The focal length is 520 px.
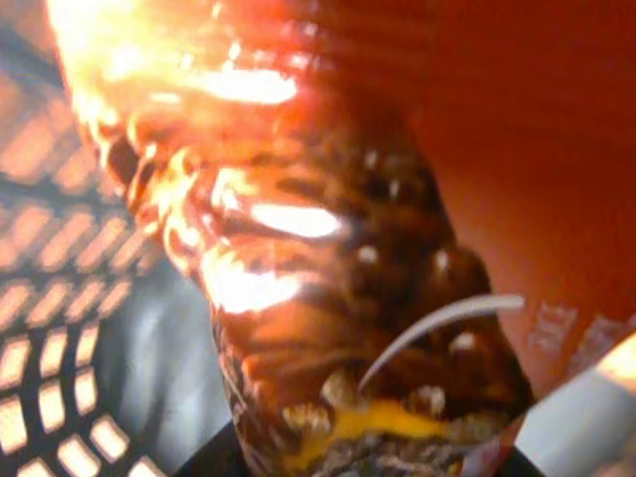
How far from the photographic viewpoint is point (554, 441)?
0.840 ft

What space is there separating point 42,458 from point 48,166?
0.15 metres

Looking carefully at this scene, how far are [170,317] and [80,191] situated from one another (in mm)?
125

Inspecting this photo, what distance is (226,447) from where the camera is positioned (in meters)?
0.08

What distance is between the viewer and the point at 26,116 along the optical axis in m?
0.14

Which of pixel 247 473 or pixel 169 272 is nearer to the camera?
pixel 247 473

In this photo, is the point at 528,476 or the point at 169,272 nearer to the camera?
the point at 528,476

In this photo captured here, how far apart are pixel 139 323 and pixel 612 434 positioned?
25.5cm

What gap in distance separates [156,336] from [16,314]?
3.51 inches

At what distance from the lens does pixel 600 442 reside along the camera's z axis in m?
0.25

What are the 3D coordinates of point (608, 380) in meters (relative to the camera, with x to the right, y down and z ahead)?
(0.149, 0.073, 0.251)

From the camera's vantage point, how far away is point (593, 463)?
0.806ft

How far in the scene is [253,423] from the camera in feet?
0.21

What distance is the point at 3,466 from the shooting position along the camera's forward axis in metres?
0.22

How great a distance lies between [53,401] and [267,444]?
228 millimetres

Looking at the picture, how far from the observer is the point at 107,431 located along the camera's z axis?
27.2cm

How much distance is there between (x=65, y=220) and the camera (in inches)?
7.25

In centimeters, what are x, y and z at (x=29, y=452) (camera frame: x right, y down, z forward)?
(-12.5, 9.3, 22.9)

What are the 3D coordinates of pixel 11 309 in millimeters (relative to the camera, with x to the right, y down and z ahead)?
(-116, 27, 203)

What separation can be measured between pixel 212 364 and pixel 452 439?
0.794 feet
